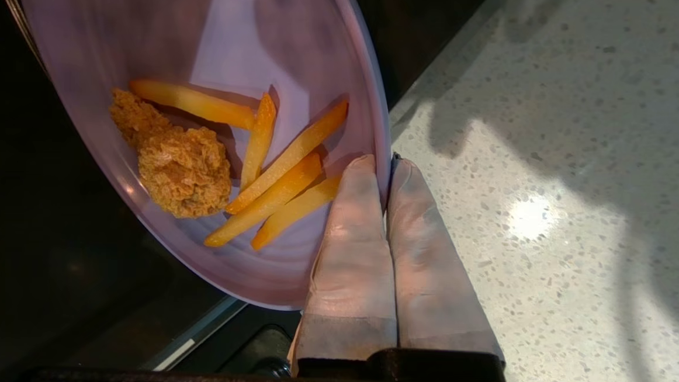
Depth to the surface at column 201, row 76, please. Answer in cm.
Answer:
~18 cm.
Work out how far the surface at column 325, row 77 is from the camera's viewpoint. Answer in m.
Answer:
~0.14 m.
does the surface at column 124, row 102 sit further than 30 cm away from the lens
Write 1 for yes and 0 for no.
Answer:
0
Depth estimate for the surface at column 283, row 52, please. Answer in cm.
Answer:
~15 cm.
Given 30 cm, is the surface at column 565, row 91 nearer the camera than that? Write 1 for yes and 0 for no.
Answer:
1
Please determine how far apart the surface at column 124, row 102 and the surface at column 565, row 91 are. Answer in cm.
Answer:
~20 cm.
